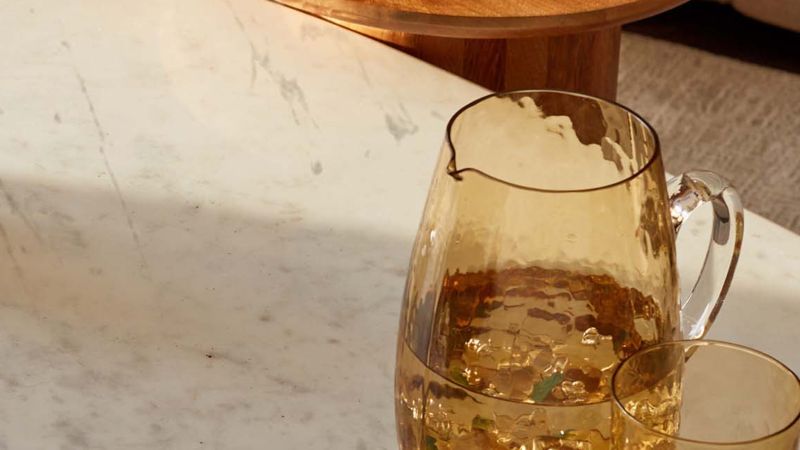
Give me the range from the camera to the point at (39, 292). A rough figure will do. 1.5 m.
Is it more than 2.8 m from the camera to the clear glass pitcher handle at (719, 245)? No.
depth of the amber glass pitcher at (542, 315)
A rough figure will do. 1.3 m.
